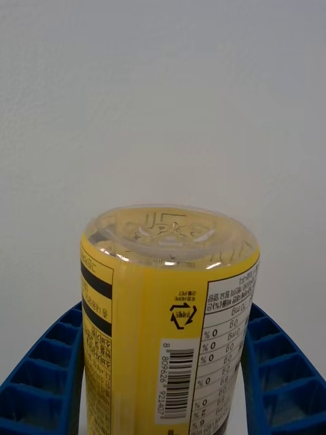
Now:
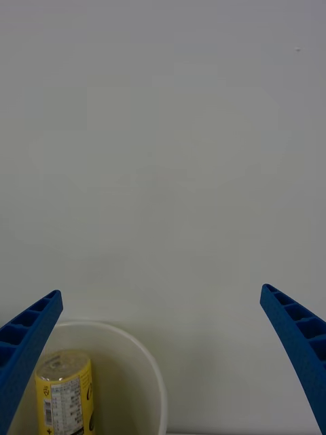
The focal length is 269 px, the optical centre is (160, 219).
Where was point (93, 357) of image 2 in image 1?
out of view
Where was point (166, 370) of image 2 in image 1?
out of view
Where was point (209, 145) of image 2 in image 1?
out of view
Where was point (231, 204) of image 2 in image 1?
out of view
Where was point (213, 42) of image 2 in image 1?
out of view
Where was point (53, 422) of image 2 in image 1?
out of view
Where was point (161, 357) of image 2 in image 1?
out of view
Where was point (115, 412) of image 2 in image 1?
out of view
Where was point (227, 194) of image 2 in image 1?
out of view
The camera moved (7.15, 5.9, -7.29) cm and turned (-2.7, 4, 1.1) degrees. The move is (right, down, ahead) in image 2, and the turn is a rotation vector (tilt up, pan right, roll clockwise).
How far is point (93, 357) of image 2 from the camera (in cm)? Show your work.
Same point in image 1: out of view, so can't triangulate
Depth by eye ≈ 35.5 cm
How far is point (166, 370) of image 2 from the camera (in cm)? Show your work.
Same point in image 1: out of view, so can't triangulate
Depth by eye ≈ 38.9 cm
